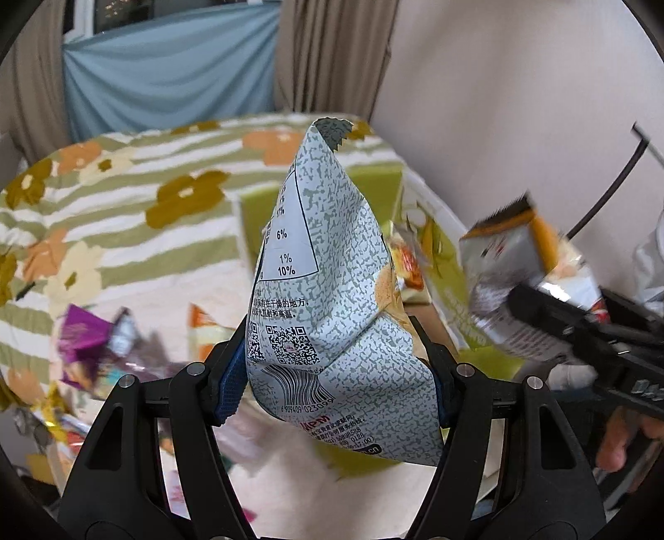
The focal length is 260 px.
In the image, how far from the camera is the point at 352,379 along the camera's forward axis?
0.223 feet

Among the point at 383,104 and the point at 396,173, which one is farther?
the point at 383,104

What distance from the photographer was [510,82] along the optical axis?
0.53m

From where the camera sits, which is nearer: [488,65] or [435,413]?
[435,413]

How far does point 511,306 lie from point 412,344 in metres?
0.07

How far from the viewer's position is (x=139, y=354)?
18.8cm

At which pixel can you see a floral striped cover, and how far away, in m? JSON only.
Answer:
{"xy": [125, 208], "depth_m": 0.597}

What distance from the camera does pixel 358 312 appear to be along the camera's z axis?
2.81 inches

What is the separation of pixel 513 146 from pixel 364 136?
0.63 meters

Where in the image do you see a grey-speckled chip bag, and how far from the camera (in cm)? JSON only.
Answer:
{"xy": [328, 291], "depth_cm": 7.0}

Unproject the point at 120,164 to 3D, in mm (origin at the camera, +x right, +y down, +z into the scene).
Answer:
(-792, -334, 668)

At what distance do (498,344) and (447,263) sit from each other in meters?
0.22

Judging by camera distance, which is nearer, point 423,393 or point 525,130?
point 423,393

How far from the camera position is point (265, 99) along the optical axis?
1210 millimetres

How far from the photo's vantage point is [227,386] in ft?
0.22

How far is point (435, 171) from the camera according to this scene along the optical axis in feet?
3.21

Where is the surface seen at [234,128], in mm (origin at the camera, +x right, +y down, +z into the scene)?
(-398, -509, 897)

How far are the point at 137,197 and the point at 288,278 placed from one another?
33.37 inches

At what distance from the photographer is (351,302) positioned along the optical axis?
7.2 cm
